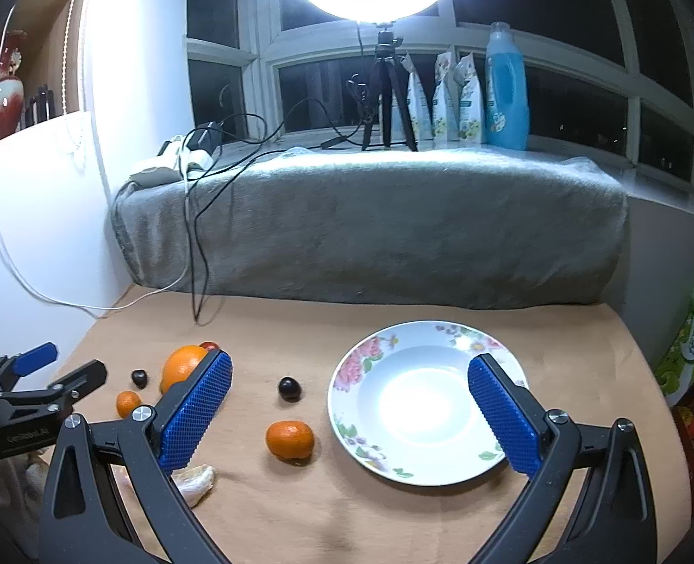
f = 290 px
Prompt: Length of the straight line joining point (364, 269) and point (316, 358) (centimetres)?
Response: 12.5 centimetres.

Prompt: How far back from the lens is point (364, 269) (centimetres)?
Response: 35.8 centimetres.

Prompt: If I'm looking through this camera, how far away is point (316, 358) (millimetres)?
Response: 311 millimetres.

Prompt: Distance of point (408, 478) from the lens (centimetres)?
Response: 16.3 centimetres.

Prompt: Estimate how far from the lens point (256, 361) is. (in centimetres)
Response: 31.2 centimetres.

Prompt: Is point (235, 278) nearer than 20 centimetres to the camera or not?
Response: Nope.

